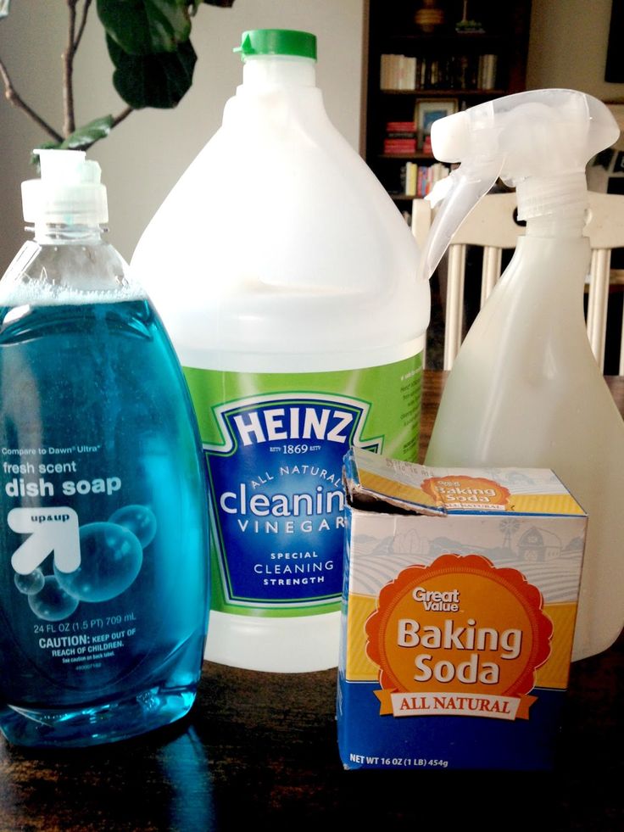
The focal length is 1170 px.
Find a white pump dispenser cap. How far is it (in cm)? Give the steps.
Location: (65, 191)
Edges: (22, 186), (105, 195)
Span in pixels = √((105 − 22)² + (195 − 186)²) = 83 px
Real span ≈ 3.4 cm
Depth = focal length × real span / span in pixels = 1170 × 3.4 / 83 = 47.9 cm
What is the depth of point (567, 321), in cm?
54.0
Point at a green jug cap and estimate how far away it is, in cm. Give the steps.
Location: (277, 43)
Edges: (236, 47), (315, 44)
Span in pixels = √((315 − 236)² + (47 − 44)²) = 79 px
Real span ≈ 3.7 cm
Depth = focal length × real span / span in pixels = 1170 × 3.7 / 79 = 54.8 cm
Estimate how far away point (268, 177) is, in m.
0.549
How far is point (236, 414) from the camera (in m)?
0.522
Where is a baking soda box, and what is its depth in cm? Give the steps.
Location: (454, 615)
Edges: (444, 767), (465, 470)
Span in pixels = √((465 − 444)² + (767 − 470)²) = 298 px
Real span ≈ 12.3 cm
Depth = focal length × real span / span in pixels = 1170 × 12.3 / 298 = 48.3 cm
